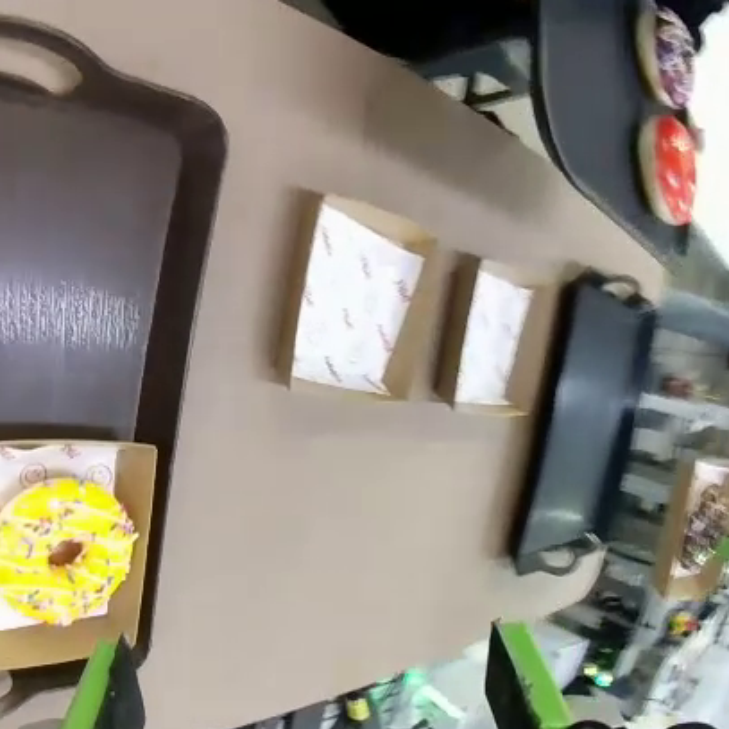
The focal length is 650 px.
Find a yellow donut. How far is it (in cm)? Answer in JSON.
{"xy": [65, 536], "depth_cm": 35.5}
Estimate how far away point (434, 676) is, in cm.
102.3
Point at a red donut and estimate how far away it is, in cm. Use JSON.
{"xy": [665, 138], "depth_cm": 46.6}
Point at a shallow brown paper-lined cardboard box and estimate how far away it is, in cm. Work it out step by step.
Location: (407, 233)
Edge pixels: (347, 395), (374, 206)
Span in pixels = sqrt((374 - 347)**2 + (395 - 206)**2) = 191 px
Actual span ~ 15.2 cm
Distance from the camera = focal length * actual span / span in pixels = 650 * 15.2 / 191 = 51.7 cm
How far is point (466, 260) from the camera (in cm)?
59.3
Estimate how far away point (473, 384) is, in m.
0.636
